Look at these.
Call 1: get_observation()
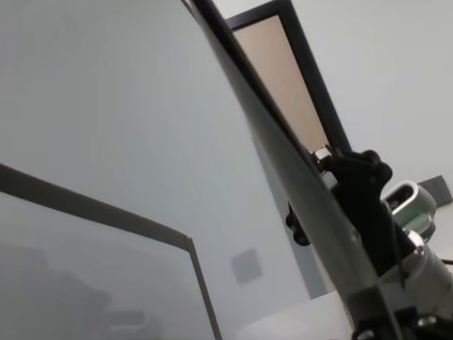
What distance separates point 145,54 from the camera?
1.9 feet
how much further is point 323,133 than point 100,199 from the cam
4.7 feet
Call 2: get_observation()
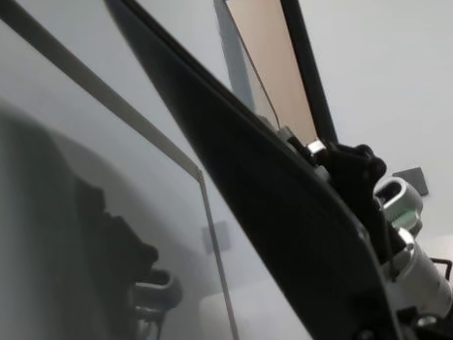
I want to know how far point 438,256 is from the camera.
5.2 feet
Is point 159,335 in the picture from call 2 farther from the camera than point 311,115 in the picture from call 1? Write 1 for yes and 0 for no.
0
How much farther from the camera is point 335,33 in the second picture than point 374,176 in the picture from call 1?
4.3 feet
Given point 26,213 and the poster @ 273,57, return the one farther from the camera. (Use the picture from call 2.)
The poster @ 273,57
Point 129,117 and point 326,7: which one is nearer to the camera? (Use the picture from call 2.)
Point 129,117
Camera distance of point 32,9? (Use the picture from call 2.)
0.8 feet
